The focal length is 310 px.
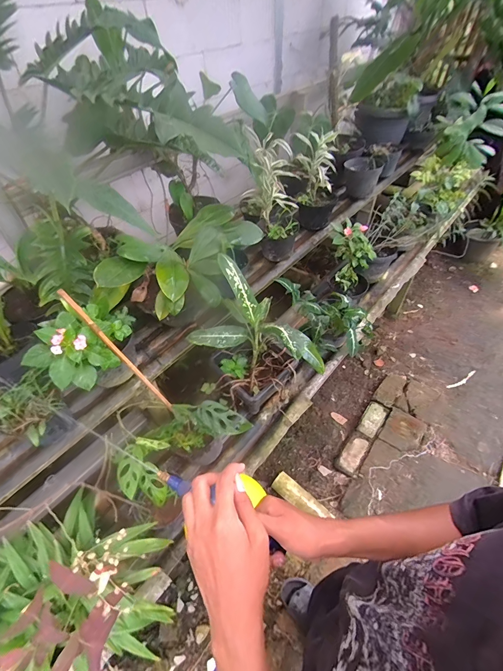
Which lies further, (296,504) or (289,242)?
(296,504)

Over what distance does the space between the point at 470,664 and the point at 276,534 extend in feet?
0.602

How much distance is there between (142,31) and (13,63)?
38.7 centimetres

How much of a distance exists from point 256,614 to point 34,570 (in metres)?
0.634

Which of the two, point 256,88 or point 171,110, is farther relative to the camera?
point 256,88

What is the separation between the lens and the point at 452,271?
2382 mm

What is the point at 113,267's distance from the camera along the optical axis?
86.5cm

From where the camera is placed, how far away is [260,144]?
4.111ft

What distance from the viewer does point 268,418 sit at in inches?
46.29

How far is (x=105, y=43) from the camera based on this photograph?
3.450 feet

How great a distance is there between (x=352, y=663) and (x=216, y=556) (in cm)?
18.4

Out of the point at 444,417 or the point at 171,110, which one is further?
the point at 444,417

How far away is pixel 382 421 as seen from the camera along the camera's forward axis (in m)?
1.598

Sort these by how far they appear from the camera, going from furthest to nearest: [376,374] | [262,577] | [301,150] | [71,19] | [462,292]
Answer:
[462,292] > [376,374] > [301,150] > [71,19] > [262,577]

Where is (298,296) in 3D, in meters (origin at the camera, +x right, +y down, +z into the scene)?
(0.177, -0.148, 1.171)

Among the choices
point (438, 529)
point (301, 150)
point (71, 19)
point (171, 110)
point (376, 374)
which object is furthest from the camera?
point (376, 374)

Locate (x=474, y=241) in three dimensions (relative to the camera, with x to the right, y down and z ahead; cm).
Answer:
(169.3, -71.0, 237.0)

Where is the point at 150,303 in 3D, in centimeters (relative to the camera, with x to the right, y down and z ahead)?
(-32.2, -10.1, 100.1)

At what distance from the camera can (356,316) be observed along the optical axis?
3.746ft

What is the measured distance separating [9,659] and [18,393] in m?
0.637

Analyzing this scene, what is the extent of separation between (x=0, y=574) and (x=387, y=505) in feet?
4.338

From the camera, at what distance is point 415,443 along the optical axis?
1.518 meters

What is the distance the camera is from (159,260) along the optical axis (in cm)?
91.8
